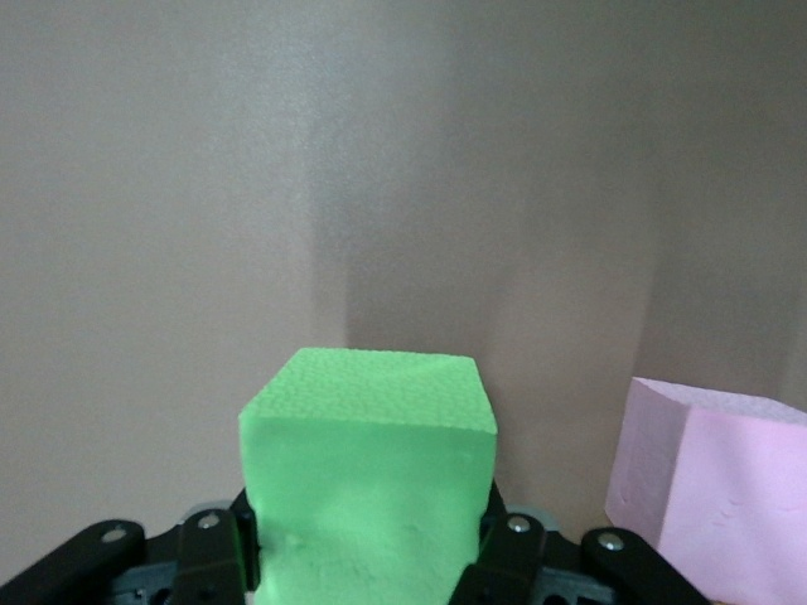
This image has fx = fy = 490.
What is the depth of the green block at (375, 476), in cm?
11.7
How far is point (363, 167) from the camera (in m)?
0.212
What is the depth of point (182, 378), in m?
0.221
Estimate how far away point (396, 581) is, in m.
0.119
